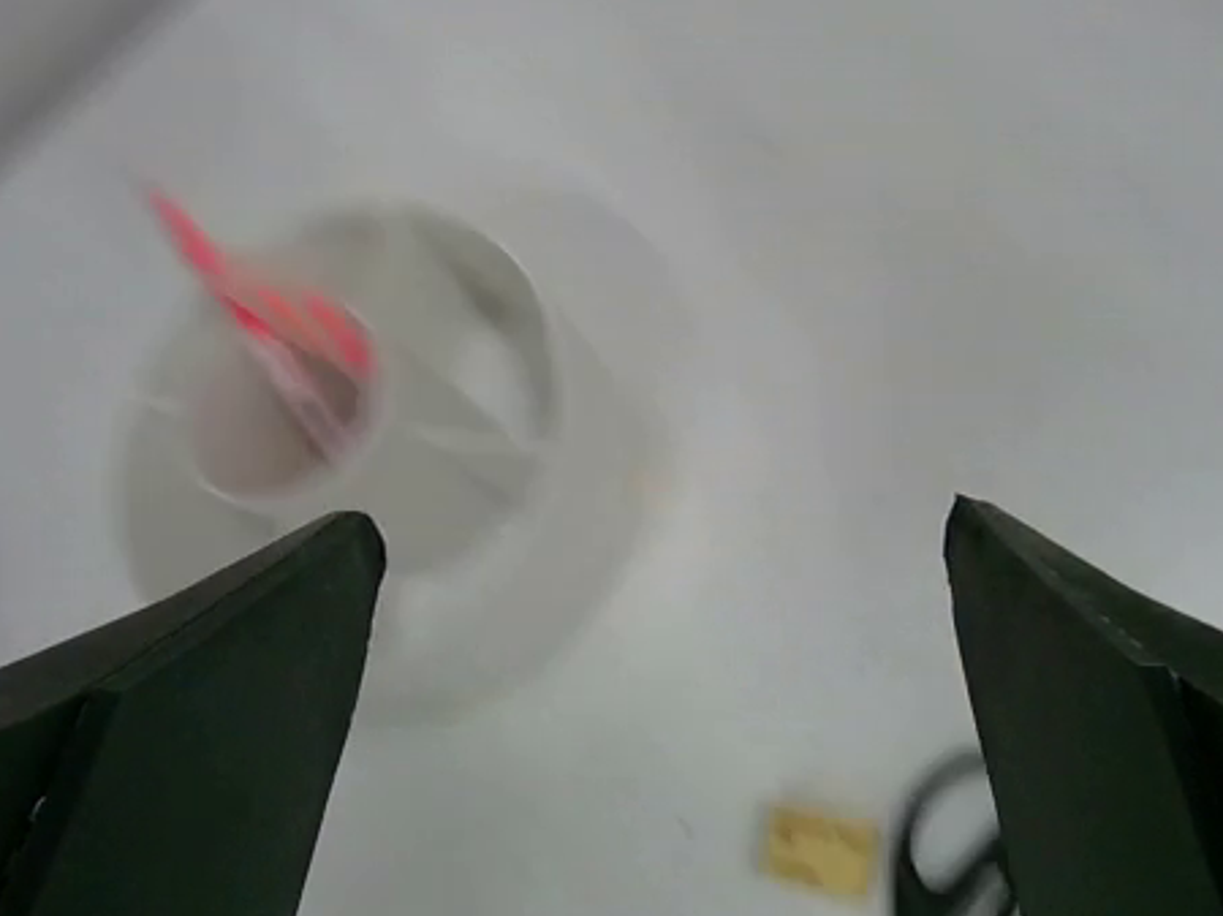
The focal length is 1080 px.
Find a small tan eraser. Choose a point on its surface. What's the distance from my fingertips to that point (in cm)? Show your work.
Where the fingertips would meet: pixel (660, 530), depth ~ 14.9 cm
Small tan eraser: pixel (822, 852), depth ~ 31.5 cm
Forward = object depth - fingertip depth = 31.5 - 14.9 = 16.6 cm
Right of the fingertips ~ 4.2 cm
Down from the fingertips ~ 11.7 cm
Total distance = sqrt(forward**2 + right**2 + down**2) = sqrt(16.6**2 + 4.2**2 + 11.7**2) = 20.7 cm
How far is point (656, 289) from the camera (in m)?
0.406
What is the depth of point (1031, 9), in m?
0.411
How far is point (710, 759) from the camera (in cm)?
34.2
